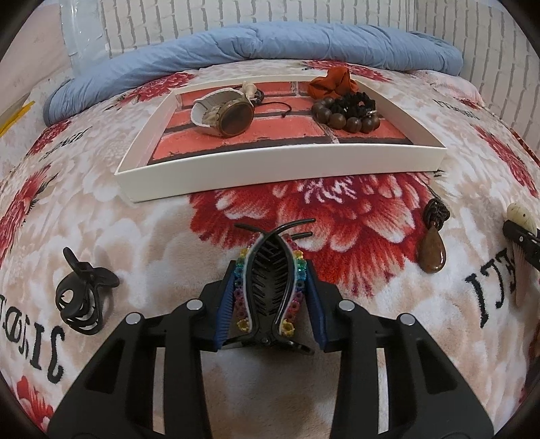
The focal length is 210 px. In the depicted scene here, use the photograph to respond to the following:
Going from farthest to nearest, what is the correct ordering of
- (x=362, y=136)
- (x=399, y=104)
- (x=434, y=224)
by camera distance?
(x=399, y=104) > (x=362, y=136) > (x=434, y=224)

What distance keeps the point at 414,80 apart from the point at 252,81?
0.719m

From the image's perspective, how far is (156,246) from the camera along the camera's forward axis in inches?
5.34

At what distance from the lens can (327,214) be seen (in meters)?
0.153

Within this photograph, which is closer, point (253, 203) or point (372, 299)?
point (372, 299)

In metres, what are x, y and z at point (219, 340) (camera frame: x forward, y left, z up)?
(0.065, 0.018, -0.046)

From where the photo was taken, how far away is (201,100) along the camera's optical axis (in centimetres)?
21.6

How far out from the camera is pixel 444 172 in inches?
7.38

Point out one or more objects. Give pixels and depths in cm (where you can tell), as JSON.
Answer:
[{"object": "floral blanket", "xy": [338, 216], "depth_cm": 15.2}, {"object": "white tray", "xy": [280, 176], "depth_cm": 16.5}, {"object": "plush clip", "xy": [521, 216]}]

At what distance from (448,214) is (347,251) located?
11.1 centimetres

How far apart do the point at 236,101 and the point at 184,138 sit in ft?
0.263

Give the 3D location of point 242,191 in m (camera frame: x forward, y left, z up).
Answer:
(0.168, 0.022, 0.019)

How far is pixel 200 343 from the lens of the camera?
0.202ft

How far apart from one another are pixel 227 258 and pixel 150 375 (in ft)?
0.291

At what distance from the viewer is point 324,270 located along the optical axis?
0.123 meters

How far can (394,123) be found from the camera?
9.67 inches

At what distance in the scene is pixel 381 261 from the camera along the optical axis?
126 mm

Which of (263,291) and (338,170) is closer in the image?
(263,291)
